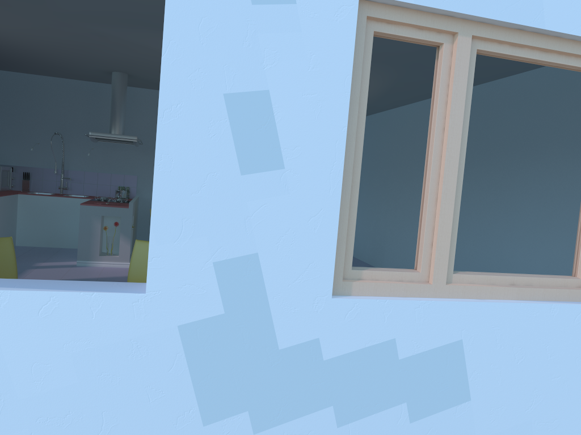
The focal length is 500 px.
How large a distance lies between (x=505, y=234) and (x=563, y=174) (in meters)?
0.80

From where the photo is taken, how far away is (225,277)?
201 cm

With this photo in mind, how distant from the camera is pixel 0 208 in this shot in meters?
6.30

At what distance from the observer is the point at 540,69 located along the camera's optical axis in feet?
15.8

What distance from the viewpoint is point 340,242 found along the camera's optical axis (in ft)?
7.14

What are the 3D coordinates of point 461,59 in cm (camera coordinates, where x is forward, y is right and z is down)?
(225, 77, -71)

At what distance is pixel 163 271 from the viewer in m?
1.94

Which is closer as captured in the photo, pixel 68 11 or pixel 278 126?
pixel 278 126

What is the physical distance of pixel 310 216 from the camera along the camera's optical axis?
6.81 ft

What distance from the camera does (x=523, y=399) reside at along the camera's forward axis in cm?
243

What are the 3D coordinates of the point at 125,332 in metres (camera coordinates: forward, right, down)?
(1.93, -0.63, 0.44)

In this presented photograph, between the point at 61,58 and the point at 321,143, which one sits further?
the point at 61,58

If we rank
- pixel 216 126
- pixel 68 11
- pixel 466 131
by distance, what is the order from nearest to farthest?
pixel 216 126 < pixel 466 131 < pixel 68 11

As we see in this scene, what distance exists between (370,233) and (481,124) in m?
3.13

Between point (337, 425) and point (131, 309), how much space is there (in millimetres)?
1017

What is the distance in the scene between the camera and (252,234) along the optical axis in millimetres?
2020

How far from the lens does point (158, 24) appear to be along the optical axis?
14.7 feet

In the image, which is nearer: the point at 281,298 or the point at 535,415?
the point at 281,298

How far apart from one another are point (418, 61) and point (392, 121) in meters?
2.83

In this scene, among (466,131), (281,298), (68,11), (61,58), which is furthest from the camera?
(61,58)

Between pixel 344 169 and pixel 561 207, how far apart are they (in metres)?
2.92

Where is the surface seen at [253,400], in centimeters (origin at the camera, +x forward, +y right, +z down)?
(208, -15, 76)

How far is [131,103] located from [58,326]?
260 inches
